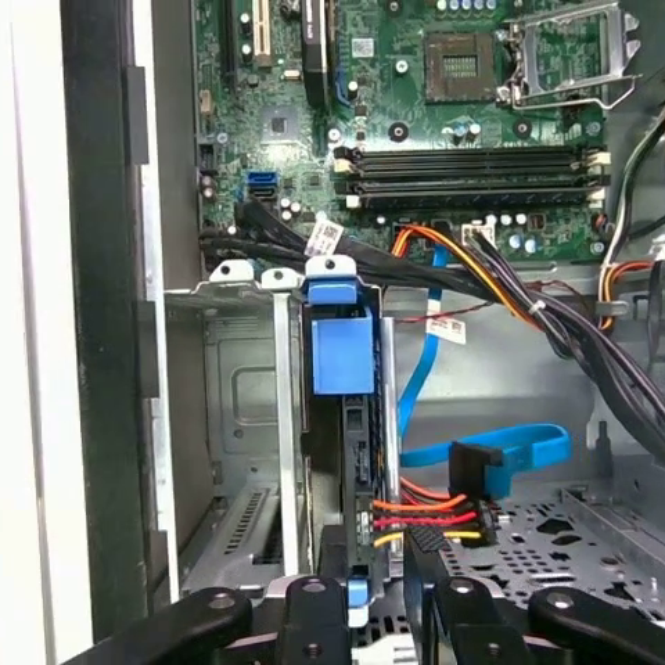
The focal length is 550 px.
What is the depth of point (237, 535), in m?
0.263
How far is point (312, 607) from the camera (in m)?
0.104
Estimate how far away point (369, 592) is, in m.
0.196
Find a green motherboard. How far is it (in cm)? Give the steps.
Position in the image: (419, 68)
Endpoints: (198, 130), (603, 130)
Size in the image = 603 − 198 = 405 px
Real size ≈ 24.4 cm
Distance from the camera = focal length × real size / size in the image = 550 × 24.4 / 405 = 33.1 cm
